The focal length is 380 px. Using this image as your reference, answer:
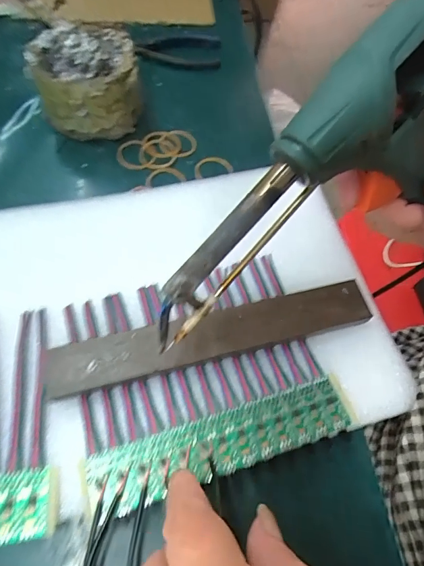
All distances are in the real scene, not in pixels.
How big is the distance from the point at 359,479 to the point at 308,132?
204 mm

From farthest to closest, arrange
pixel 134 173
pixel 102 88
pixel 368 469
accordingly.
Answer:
pixel 134 173 → pixel 102 88 → pixel 368 469

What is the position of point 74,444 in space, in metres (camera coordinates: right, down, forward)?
(-0.079, 0.093, 0.216)

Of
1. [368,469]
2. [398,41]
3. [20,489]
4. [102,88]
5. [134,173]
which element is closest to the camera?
[398,41]

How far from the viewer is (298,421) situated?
23.1cm

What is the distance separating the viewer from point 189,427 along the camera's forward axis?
22.5 cm

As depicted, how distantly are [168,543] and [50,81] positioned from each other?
0.314 m

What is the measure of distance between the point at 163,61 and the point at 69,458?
0.374 metres

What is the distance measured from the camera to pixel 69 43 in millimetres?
291

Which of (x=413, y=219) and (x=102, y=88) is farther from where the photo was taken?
(x=102, y=88)

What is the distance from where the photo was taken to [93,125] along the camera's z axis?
1.056ft

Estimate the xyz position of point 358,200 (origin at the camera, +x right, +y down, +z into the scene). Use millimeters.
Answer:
(80, -45, 205)

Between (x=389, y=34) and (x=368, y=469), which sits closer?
(x=389, y=34)

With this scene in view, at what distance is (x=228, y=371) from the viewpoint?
244 millimetres

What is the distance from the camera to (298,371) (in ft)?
0.812

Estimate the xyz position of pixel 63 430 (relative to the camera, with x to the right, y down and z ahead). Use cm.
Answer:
(-8.7, 8.6, 21.9)

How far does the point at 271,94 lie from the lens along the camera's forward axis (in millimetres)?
718

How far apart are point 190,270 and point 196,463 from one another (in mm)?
114

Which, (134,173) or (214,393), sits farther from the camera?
(134,173)

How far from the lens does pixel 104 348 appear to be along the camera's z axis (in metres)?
0.226

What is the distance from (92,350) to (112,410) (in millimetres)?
38

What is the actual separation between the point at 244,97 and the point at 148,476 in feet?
1.236

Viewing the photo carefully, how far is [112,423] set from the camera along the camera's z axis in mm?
224
